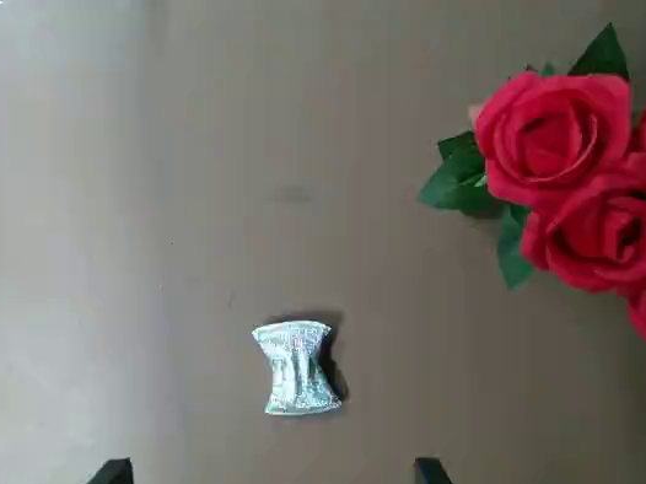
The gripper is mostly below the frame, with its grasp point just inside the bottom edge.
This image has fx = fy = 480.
Q1. In gripper terms, how much left/right and up/down until the tool tip points at the red roses in centimeters? A rough figure will do. Use signs: + is right and down.
A1. 14, -10

Q2. Check whether the end effector's approach axis comes within 3 cm of the silver sponge cloth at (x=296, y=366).
A2. No

Q3. What depth does the camera see the red roses at in centimeters? A rough figure will do.
A3. 22

Q4. How far must the jaws travel forward to reach the level of the silver sponge cloth in centimeters? A rough figure will do.
A4. 41

